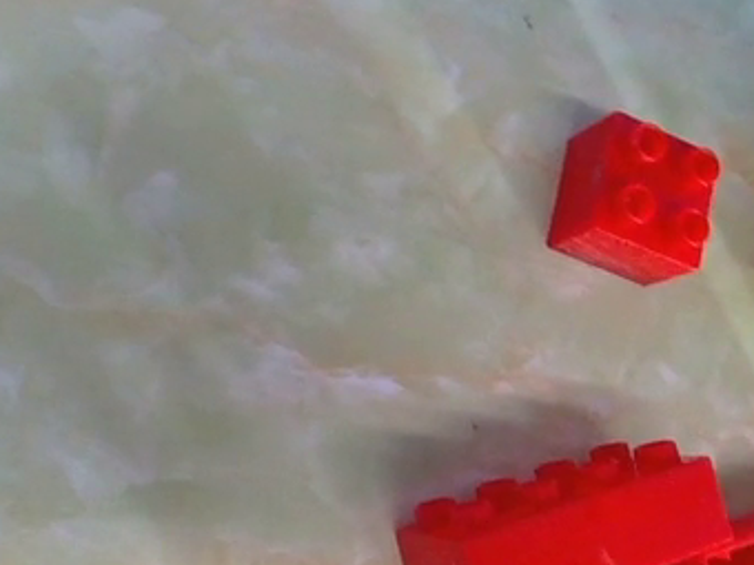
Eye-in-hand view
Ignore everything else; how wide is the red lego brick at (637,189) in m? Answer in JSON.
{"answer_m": 0.035}
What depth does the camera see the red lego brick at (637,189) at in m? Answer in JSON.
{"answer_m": 0.202}
